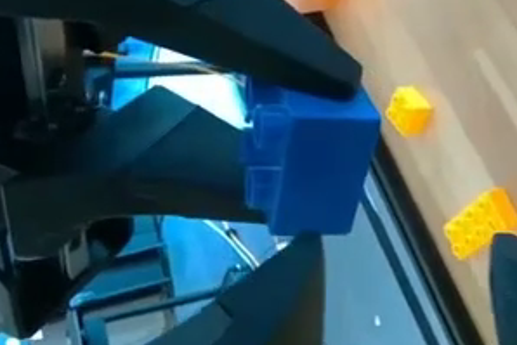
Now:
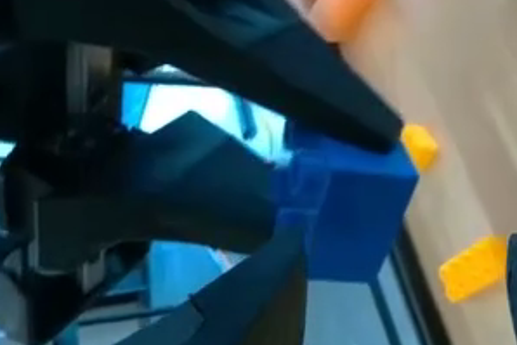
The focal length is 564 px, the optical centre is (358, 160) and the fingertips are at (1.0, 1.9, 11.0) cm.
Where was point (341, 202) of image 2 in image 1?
[306, 152]
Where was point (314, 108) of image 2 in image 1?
[270, 61]
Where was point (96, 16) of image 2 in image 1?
out of view
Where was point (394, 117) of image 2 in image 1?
[355, 62]
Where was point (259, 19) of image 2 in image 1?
out of view
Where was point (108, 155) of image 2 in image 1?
[71, 134]
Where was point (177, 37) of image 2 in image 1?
[122, 1]
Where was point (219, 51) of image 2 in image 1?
[166, 12]
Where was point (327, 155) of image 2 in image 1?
[287, 107]
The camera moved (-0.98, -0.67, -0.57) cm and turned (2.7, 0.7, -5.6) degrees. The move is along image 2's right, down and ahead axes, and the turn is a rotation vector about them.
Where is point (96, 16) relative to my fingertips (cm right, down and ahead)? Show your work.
In image 1: out of view, so can't triangulate
Depth ≈ 12.0 cm
Right of the camera = (x - centre x) * depth / focal length = (96 - 358) * 12.0 / 564 = -5.6 cm
Down from the camera = (y - centre y) * depth / focal length = (16 - 160) * 12.0 / 564 = -3.1 cm
From the fingertips = (right, down, depth) - fingertips = (-5.6, -3.1, 12.0) - (1.0, 1.9, 11.0) = (-6.6, -5.0, 1.0) cm
Between the fingers? no
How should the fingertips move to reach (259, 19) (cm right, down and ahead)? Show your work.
In image 1: out of view, so can't triangulate
Depth ≈ 13.5 cm
Right of the camera = (x - centre x) * depth / focal length = (259 - 358) * 13.5 / 564 = -2.4 cm
Down from the camera = (y - centre y) * depth / focal length = (19 - 160) * 13.5 / 564 = -3.4 cm
From the fingertips = (right, down, depth) - fingertips = (-2.4, -3.4, 13.5) - (1.0, 1.9, 11.0) = (-3.4, -5.3, 2.5) cm
Between the fingers? no
